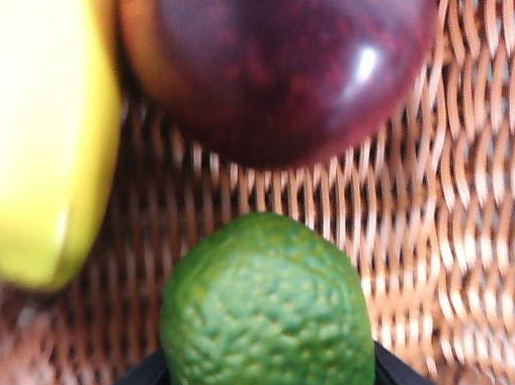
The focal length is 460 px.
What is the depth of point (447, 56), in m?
0.144
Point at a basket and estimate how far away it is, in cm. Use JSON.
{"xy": [457, 209], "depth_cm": 15.1}
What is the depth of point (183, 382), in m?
0.089
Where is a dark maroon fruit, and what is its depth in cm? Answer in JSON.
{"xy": [279, 83], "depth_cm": 8.6}
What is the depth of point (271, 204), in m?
0.148
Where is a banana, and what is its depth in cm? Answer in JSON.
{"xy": [32, 93], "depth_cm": 9.4}
